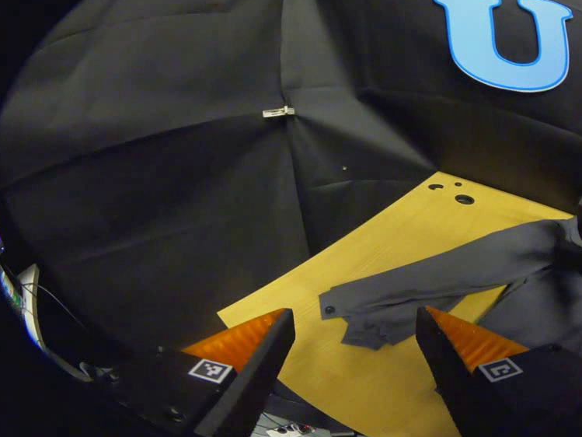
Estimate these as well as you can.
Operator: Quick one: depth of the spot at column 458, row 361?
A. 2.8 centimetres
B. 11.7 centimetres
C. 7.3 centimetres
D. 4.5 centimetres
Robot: C
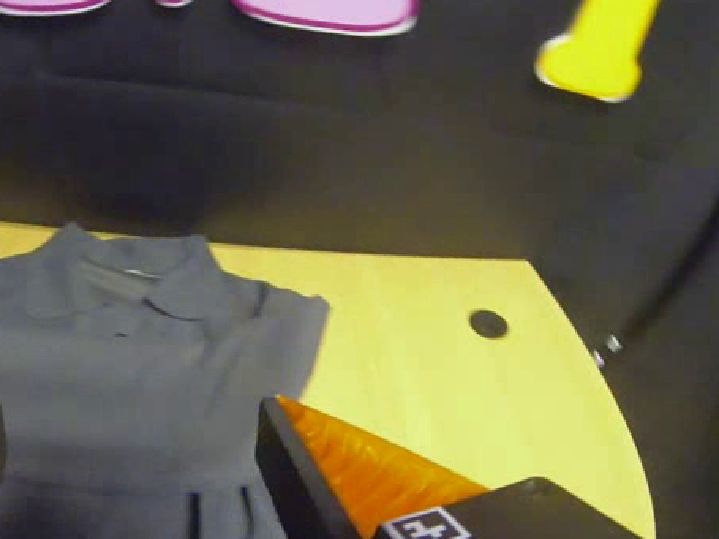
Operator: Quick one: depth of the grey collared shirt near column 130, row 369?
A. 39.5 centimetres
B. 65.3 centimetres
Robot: A
